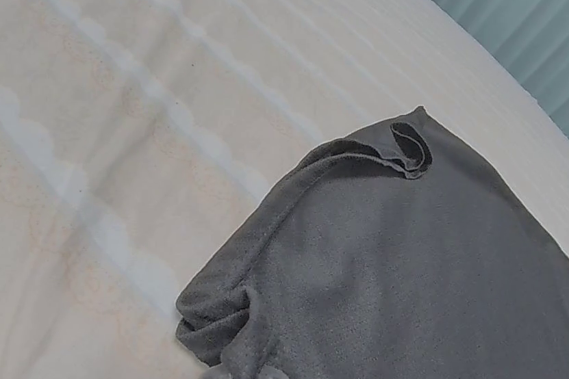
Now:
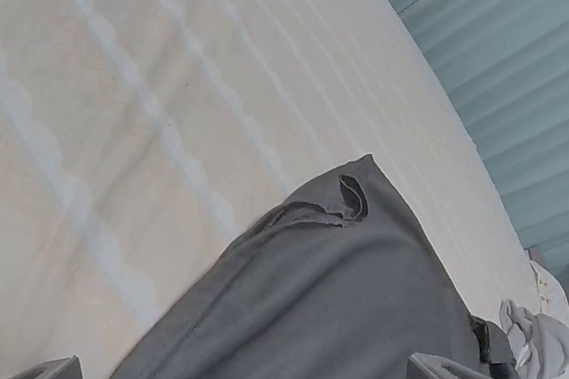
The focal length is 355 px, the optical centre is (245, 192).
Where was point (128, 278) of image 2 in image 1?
[140, 266]
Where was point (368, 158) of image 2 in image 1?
[420, 111]
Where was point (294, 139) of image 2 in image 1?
[327, 103]
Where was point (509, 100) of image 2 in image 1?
[557, 45]
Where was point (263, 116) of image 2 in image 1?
[286, 85]
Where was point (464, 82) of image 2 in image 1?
[506, 39]
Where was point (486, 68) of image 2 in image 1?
[523, 18]
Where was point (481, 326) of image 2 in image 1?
out of view
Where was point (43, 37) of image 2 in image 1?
[29, 44]
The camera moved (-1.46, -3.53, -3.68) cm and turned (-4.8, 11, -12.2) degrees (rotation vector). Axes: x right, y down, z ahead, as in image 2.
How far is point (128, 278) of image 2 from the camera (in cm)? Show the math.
In image 1: (140, 266)
Lens distortion: small
With the camera's turn undone = (140, 266) rotated by (4.8, -11, 12.2) degrees = (51, 207)
Parallax in x = 51 − 128 = -77 px
Pixels from centre = 51 − 245 = -194 px
Depth = (focal length × move right − pixels from centre × move ahead) / parallax = (355 × (-1.46) − (-194) × (-3.68)) / (-77) = (-518.3 − 713.92) / (-77) = -1232.22 / (-77) = 16.0 cm
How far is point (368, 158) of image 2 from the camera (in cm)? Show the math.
In image 1: (420, 111)
Lens distortion: too large to triangulate
Estimated depth ≈ 37.2 cm
